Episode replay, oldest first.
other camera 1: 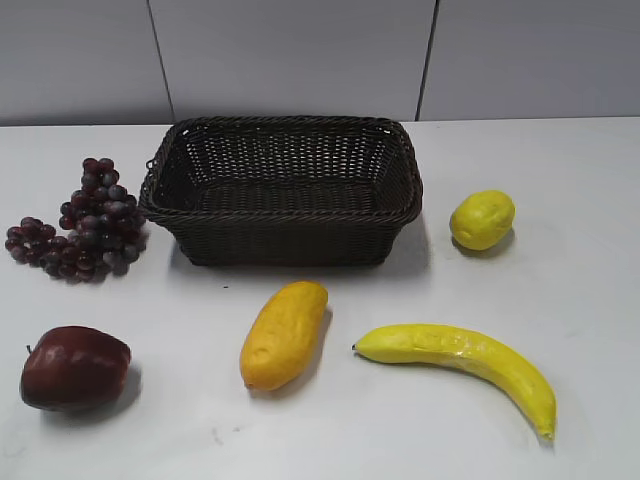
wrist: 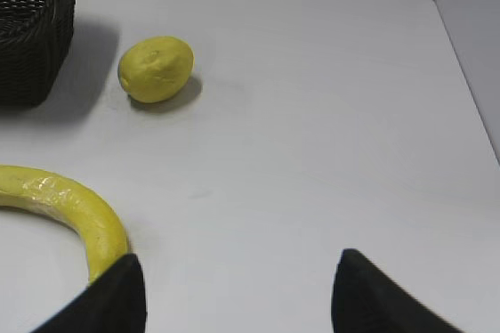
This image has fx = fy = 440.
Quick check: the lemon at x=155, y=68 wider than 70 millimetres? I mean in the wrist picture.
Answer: yes
